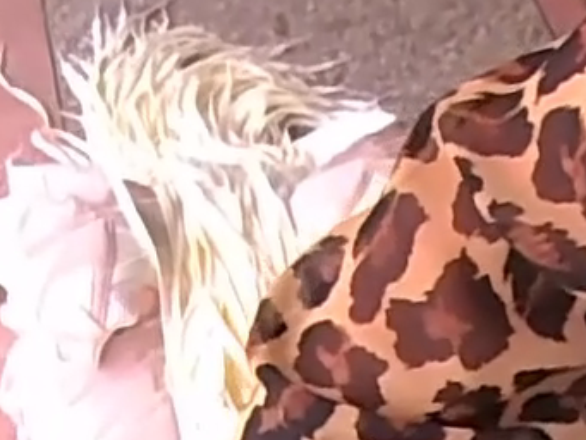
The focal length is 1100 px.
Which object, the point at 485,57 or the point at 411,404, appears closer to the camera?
the point at 411,404

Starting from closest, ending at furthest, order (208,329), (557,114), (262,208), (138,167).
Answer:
(557,114) < (208,329) < (262,208) < (138,167)

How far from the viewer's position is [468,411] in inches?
12.13

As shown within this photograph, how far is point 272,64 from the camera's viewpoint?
1.218m

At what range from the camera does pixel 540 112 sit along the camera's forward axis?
0.287 m

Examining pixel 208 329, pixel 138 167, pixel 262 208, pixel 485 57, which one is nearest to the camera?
pixel 208 329

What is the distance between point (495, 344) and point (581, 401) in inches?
1.58

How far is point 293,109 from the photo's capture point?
1159 millimetres

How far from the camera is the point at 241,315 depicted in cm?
82.3

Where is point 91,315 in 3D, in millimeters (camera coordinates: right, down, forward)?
(-142, 67, 780)

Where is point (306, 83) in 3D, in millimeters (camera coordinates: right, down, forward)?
(15, -148, 1198)

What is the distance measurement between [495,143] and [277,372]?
0.091 m

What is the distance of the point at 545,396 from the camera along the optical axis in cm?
32.2

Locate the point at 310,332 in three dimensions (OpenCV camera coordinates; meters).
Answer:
(0.005, 0.034, 0.332)

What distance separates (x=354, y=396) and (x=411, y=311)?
3.0 centimetres

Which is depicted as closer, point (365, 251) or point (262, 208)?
point (365, 251)

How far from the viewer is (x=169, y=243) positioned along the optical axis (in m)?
0.831

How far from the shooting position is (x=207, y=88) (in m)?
1.155

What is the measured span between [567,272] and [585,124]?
0.038 meters

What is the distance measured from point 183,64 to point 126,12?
0.124 m

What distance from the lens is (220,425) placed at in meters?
0.726

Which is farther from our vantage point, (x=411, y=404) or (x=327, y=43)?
(x=327, y=43)

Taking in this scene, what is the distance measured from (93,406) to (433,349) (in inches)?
21.29
